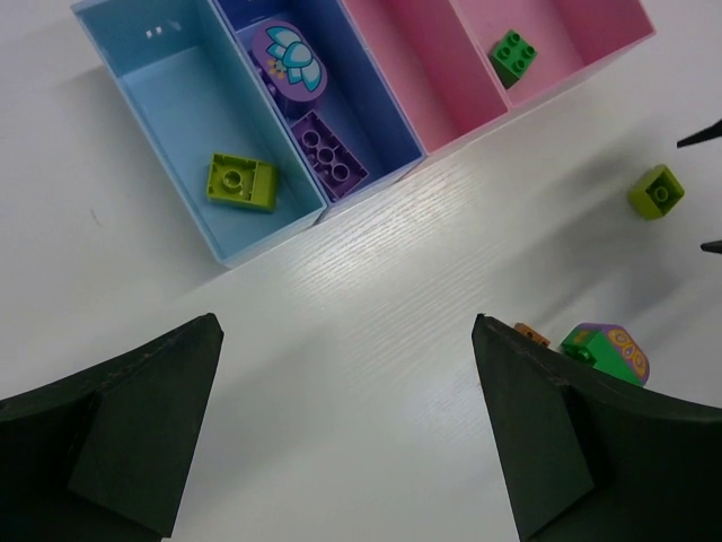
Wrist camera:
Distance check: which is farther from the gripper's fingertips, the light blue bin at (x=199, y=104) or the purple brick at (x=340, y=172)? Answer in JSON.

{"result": "light blue bin"}

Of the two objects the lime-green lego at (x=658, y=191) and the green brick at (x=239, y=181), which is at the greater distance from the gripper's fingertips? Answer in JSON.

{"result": "lime-green lego"}

